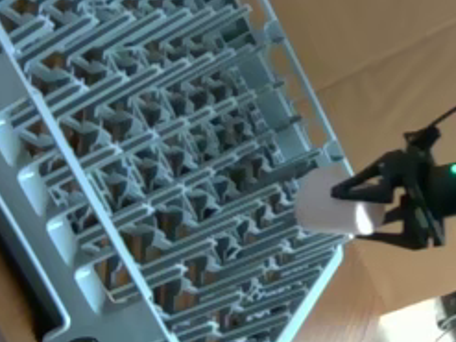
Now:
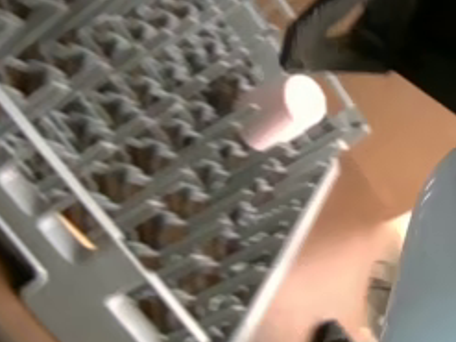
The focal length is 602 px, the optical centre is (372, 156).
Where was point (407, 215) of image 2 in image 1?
[399, 313]
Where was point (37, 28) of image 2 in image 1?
[98, 94]
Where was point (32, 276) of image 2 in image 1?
[57, 325]
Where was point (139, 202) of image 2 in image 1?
[164, 265]
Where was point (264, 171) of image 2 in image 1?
[277, 250]
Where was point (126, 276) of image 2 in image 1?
[146, 334]
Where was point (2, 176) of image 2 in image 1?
[52, 225]
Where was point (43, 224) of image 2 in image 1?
[79, 275]
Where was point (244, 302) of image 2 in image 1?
out of view
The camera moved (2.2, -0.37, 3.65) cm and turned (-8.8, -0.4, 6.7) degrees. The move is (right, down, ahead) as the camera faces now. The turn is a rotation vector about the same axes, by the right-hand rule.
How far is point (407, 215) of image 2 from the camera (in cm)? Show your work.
In image 1: (399, 313)
Lens distortion: small
Corrected for the turn = (399, 313) rotated by (8.8, 0.4, -6.7) degrees = (415, 213)
Shift in x = 415 - 407 = 8 px, too small to triangulate
Depth by eye ~ 109.7 cm
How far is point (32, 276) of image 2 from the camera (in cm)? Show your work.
In image 1: (57, 325)
Lens distortion: small
Corrected for the turn = (57, 325) rotated by (8.8, 0.4, -6.7) degrees = (89, 262)
Shift in x = 89 - 32 = 57 px
Pixels from centre = 89 - 372 = -283 px
Depth = (focal length * move right - pixels from centre * move ahead) / shift = (602 * 2.2 - (-283) * 3.65) / 57 = (1324.4 - (-1032.95)) / 57 = 2357.35 / 57 = 41.4 cm
